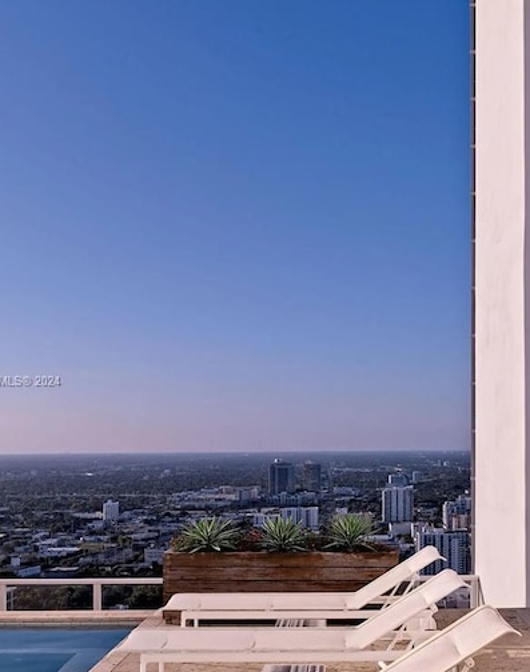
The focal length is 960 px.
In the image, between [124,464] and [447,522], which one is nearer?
[447,522]

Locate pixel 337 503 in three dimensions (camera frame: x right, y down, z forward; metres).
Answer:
(0.78, 1.80, 10.20)

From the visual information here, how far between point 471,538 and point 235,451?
14.7ft

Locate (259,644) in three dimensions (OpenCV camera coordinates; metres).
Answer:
(-0.03, 1.42, 4.35)

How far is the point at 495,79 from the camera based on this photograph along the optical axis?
792cm

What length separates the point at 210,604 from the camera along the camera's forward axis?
5.45m

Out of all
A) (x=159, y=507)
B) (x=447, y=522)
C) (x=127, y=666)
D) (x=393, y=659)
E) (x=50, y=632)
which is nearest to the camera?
(x=393, y=659)

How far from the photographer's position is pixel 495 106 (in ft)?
25.9

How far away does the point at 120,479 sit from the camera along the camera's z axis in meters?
12.0

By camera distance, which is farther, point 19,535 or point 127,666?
point 19,535

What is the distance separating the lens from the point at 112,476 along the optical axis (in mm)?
12094

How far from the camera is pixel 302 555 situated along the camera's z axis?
23.2 ft

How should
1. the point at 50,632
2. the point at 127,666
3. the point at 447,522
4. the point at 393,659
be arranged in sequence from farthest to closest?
the point at 447,522
the point at 50,632
the point at 127,666
the point at 393,659

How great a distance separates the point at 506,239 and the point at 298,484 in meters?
4.91

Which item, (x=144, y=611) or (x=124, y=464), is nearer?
(x=144, y=611)

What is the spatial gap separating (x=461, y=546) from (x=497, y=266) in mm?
2856

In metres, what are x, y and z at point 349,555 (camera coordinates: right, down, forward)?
(0.63, 1.64, 7.06)

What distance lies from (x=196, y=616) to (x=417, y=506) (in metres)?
4.79

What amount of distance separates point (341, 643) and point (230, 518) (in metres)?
3.16

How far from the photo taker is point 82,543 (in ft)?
34.1

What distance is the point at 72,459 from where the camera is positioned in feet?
42.3

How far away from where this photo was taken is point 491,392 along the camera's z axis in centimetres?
796

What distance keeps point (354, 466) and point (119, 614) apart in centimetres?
532
